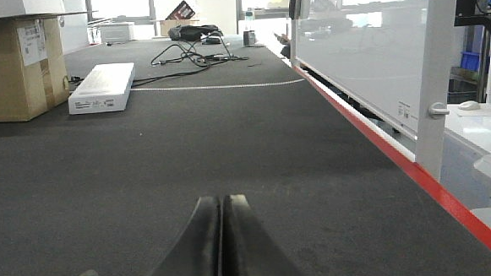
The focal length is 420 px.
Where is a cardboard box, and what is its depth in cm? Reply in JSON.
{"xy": [7, 62], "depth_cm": 98.7}
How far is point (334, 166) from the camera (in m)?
0.68
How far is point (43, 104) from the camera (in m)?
1.09
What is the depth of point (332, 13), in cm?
119.2
